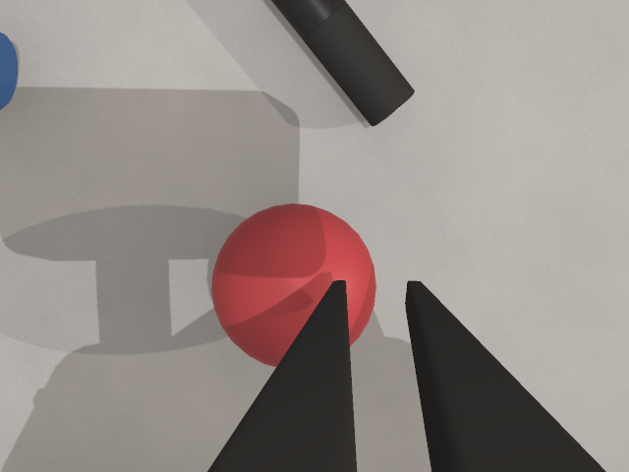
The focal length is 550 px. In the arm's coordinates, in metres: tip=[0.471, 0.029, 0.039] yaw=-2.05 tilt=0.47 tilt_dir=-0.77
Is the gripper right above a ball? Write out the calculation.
Ball: at (288, 277)
Where the gripper would land: (359, 277)
Offset right in the picture ≈ -0.016 m
Offset up in the picture ≈ 0.001 m
Picture right, in the arm's axes = (cos(yaw), sin(yaw)) = (cos(-2.05), sin(-2.05)) = (-0.461, -0.887)
Picture up, in the arm's axes = (-sin(yaw), cos(yaw)) = (0.887, -0.461)
Move = offset right * picture right + offset up * picture up = -0.016 * (-0.461, -0.887) + 0.001 * (0.887, -0.461) = (0.008, 0.014) m
Goal = tip + move = (0.471, 0.029) + (0.008, 0.014) = (0.479, 0.043) m
Distance to move = sqrt(0.008^2 + 0.014^2) = 0.016 m
Lined up (within 0.02 m)? 0.016 < 0.02, so yes
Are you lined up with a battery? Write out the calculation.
Battery: at (349, 55)
Where the gripper would land: (359, 277)
Offset right in the picture ≈ 0.001 m
Offset up in the picture ≈ 0.051 m
Picture right, in the arm's axes = (cos(yaw), sin(yaw)) = (cos(-2.05), sin(-2.05)) = (-0.461, -0.887)
Picture up, in the arm's axes = (-sin(yaw), cos(yaw)) = (0.887, -0.461)
Move = offset right * picture right + offset up * picture up = 0.001 * (-0.461, -0.887) + 0.051 * (0.887, -0.461) = (0.045, -0.024) m
Goal = tip + move = (0.471, 0.029) + (0.045, -0.024) = (0.516, 0.005) m
Distance to move = sqrt(0.045^2 + (-0.024)^2) = 0.051 m
Lined up (within 0.02 m)? 0.051 >= 0.02, so no
